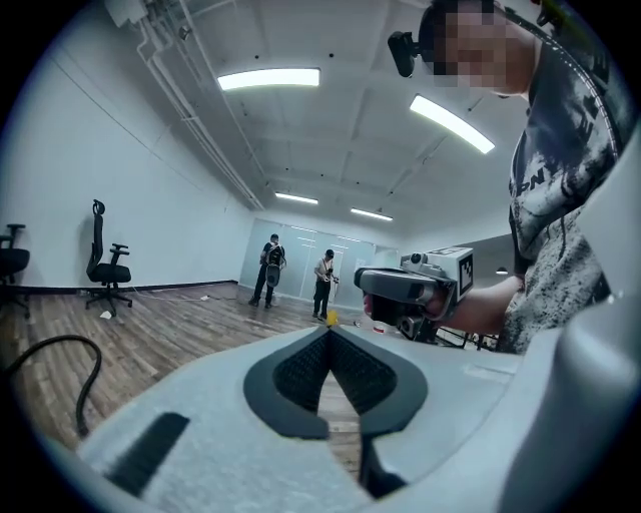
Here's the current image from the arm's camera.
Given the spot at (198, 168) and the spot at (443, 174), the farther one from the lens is the spot at (443, 174).
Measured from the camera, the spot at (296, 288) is 4.9 meters away.
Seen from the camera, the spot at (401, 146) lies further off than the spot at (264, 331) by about 0.5 meters.
